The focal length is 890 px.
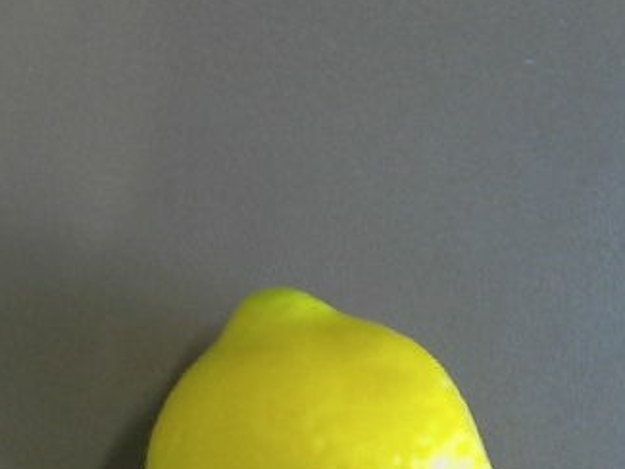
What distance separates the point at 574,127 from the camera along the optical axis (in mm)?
195

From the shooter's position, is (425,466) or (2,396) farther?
(2,396)

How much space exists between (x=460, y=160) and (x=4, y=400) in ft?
0.361

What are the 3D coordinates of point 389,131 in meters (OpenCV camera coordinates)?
(0.016, -0.022, 0.191)

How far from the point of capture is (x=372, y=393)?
143 mm

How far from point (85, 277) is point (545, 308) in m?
0.099

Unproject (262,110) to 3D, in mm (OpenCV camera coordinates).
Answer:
(-11, -26, 188)

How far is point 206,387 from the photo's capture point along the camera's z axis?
148 millimetres

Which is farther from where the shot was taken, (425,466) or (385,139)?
(385,139)

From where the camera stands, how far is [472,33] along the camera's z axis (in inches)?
7.55

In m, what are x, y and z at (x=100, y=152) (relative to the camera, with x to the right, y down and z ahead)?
(-0.045, -0.017, 0.185)

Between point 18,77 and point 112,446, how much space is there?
0.267 ft

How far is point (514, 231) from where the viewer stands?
0.642ft

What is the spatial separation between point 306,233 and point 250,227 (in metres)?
0.012

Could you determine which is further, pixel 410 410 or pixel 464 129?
pixel 464 129

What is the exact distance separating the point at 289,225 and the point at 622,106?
0.076 meters

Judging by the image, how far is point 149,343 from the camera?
189 millimetres

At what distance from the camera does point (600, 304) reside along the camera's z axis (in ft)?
0.652

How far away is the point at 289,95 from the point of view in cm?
18.9

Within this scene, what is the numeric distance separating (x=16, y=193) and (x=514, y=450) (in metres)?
0.120

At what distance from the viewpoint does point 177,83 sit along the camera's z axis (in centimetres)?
18.6
